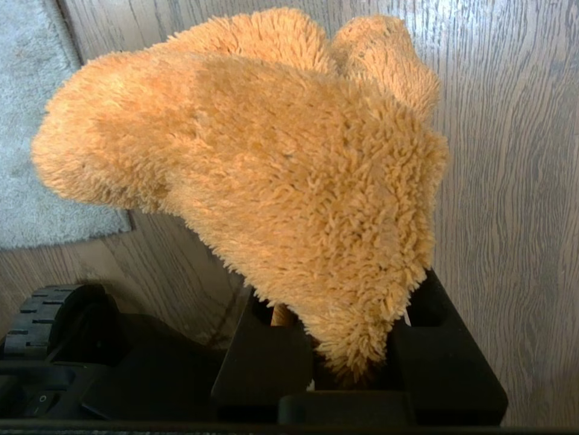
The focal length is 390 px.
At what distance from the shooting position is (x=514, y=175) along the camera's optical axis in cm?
45.2

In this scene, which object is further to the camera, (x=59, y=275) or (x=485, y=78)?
(x=59, y=275)

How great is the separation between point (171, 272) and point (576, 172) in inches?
20.73

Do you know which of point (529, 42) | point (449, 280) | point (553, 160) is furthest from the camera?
point (449, 280)

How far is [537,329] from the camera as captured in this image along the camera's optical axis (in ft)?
1.779

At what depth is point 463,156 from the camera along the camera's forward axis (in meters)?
0.444

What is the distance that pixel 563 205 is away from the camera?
18.37 inches

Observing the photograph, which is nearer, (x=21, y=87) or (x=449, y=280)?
(x=21, y=87)

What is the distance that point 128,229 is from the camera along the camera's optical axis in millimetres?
498

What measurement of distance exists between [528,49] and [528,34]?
0.015 metres

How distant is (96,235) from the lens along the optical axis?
492 mm

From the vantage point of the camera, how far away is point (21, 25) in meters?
0.405

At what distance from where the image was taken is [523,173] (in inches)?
17.77

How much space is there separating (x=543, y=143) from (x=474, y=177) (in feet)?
0.278

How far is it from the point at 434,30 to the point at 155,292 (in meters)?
0.474

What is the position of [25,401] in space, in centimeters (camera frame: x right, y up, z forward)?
(-24.5, -17.0, 36.4)

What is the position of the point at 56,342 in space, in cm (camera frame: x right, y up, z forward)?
(-26.1, -13.9, 44.0)

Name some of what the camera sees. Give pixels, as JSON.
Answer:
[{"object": "cloth", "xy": [280, 163]}]
